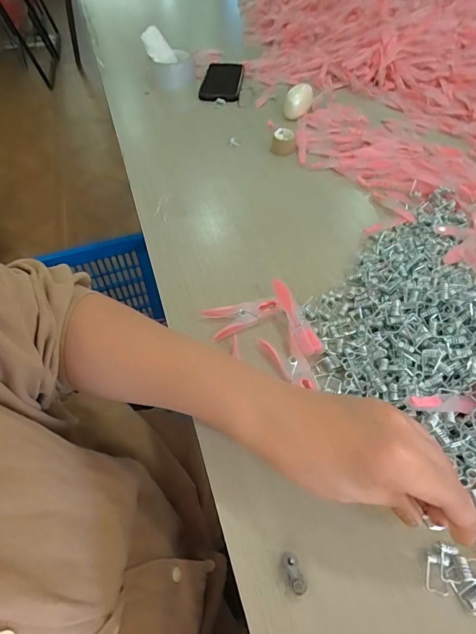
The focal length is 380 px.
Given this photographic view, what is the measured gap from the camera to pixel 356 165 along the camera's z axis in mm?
525

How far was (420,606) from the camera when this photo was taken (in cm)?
23.5

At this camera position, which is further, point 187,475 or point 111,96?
point 111,96

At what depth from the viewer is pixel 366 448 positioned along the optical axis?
0.657 ft

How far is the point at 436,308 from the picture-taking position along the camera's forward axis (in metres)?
0.340

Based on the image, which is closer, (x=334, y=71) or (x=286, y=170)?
(x=286, y=170)

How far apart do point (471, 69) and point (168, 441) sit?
31.44 inches

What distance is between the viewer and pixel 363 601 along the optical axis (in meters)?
0.236

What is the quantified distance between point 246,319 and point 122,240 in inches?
24.63

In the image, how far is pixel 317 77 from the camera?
70.7cm

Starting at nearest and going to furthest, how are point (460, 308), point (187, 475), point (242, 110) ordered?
point (460, 308) < point (187, 475) < point (242, 110)

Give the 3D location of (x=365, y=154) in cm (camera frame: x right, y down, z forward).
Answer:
(17.9, -22.6, 52.6)

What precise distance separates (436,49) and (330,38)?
20.1cm

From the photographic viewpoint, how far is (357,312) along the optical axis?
0.373m

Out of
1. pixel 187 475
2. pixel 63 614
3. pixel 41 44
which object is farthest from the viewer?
pixel 41 44

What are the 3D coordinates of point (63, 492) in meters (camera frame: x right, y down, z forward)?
(-0.105, 0.105, 0.226)

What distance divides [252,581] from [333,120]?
2.027 feet

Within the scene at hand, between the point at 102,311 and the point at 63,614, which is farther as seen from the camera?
the point at 102,311

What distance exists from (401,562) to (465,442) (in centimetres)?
9.8

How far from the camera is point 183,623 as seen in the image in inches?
12.29

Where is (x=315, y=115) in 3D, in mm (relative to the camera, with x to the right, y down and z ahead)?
(128, -331, 619)

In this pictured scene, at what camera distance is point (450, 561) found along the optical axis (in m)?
0.246

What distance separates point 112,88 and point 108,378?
59.9 centimetres
